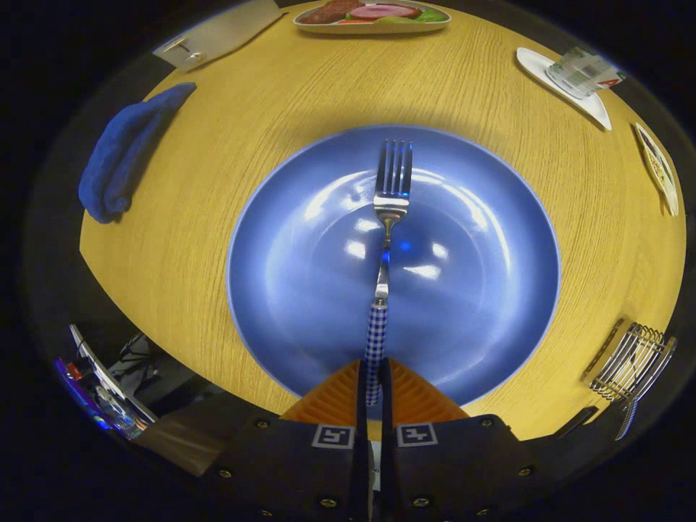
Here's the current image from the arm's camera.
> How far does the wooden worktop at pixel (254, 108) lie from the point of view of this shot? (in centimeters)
15.3 cm, roughly.
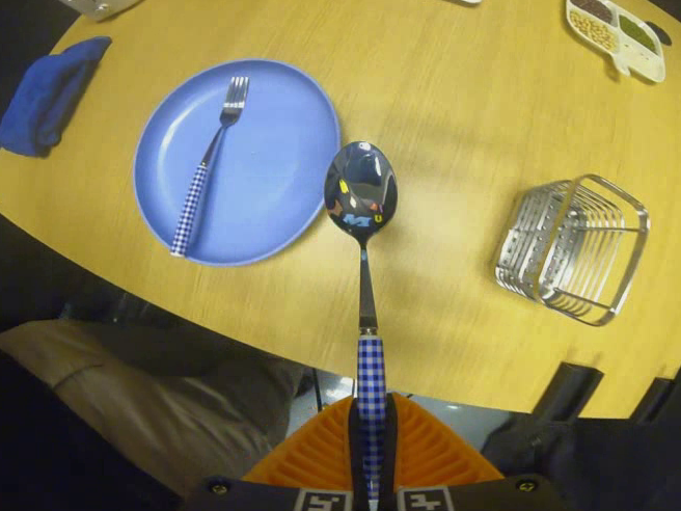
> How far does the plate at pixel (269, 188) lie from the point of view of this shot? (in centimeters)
29.0 cm, roughly.
